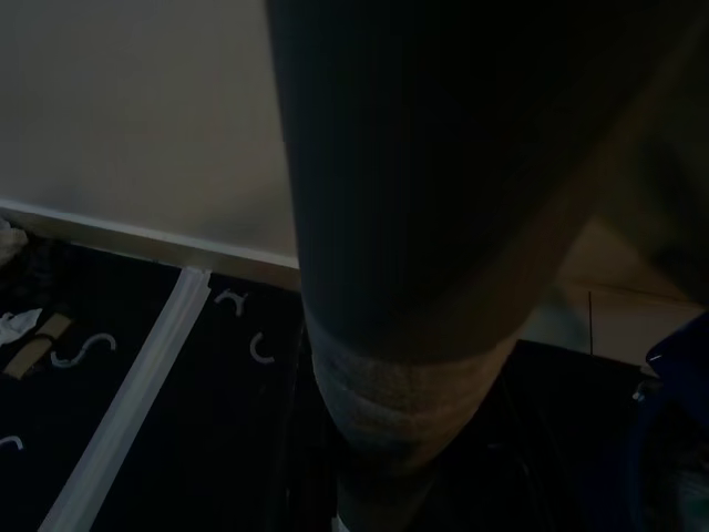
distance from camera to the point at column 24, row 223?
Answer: The image puts the point at column 24, row 223 at a depth of 93.2 centimetres.
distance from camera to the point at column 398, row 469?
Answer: The image puts the point at column 398, row 469 at a depth of 6.9 centimetres.
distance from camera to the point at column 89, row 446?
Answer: The image puts the point at column 89, row 446 at a depth of 72.1 centimetres.
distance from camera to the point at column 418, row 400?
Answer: The image puts the point at column 418, row 400 at a depth of 6.3 centimetres.
